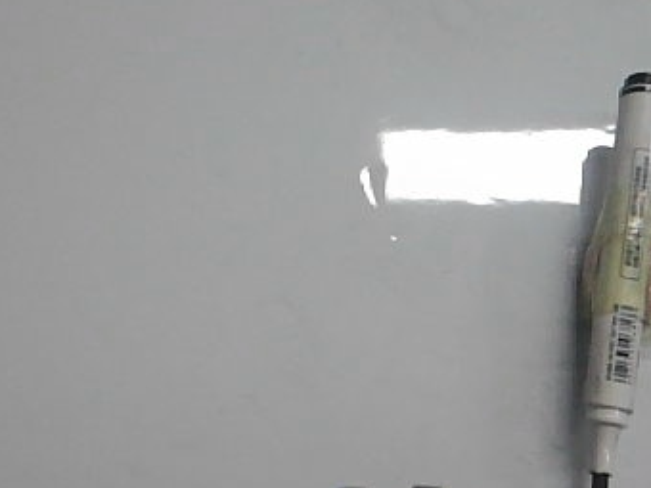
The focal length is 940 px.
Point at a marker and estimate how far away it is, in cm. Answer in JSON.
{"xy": [617, 259], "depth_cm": 28.4}
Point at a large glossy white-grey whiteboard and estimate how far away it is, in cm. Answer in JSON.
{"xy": [125, 297], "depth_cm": 29.5}
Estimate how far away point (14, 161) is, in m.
0.305
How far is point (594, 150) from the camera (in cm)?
32.2
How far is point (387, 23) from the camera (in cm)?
32.8
